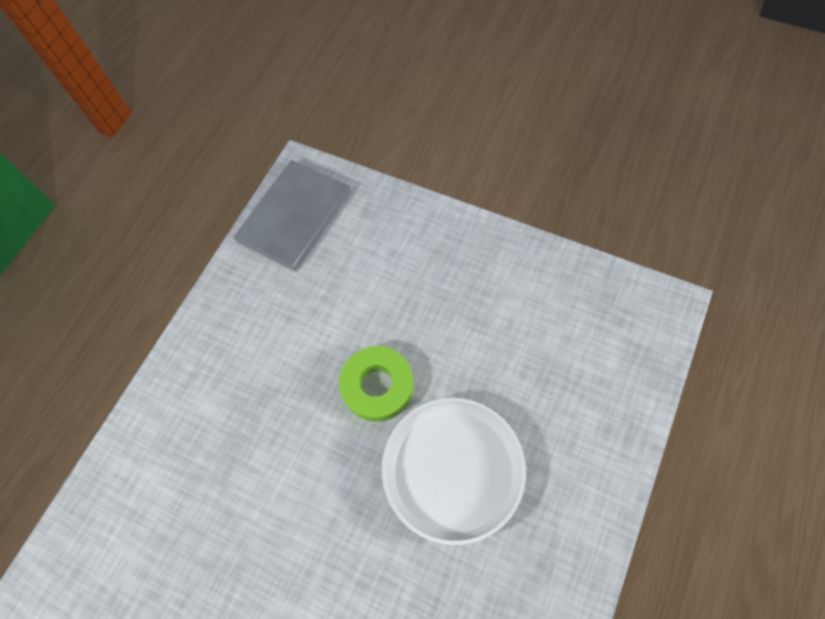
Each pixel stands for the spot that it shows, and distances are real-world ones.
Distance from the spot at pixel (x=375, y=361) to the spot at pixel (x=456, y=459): 4.8 inches
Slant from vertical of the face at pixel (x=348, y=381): 90°
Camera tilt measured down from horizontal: 66°
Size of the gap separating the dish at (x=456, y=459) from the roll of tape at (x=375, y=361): 0.4 inches
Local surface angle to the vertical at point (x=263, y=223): 90°
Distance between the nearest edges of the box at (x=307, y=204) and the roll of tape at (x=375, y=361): 4.8 inches
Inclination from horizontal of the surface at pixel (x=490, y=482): 0°
